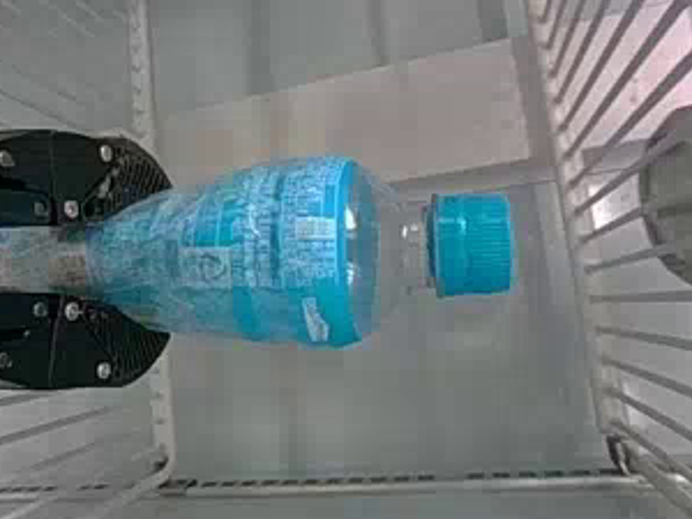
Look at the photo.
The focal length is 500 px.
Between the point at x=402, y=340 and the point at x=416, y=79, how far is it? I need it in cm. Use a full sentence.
The point at x=416, y=79 and the point at x=402, y=340 are 17.8 centimeters apart.
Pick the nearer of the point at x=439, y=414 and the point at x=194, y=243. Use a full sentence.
In the depth comparison of the point at x=439, y=414 and the point at x=194, y=243, the closer one is the point at x=194, y=243.
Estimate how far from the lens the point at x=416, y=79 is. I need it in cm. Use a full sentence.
The distance between the lens and the point at x=416, y=79 is 34.3 centimeters.
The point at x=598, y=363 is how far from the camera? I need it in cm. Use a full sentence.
Measured from the camera, the point at x=598, y=363 is 29.0 centimeters away.
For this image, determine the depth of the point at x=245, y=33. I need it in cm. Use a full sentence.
The distance from the camera to the point at x=245, y=33 is 38.6 centimeters.
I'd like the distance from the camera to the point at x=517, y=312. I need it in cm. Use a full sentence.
From the viewpoint of this photo, the point at x=517, y=312 is 32.8 centimeters away.
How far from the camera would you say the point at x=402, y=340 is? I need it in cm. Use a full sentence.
Measured from the camera, the point at x=402, y=340 is 34.1 centimeters away.
